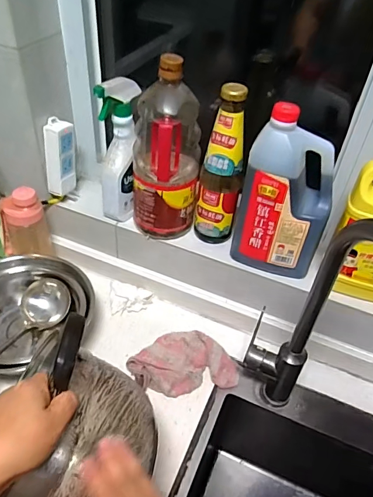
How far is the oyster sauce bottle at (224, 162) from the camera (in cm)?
65.7
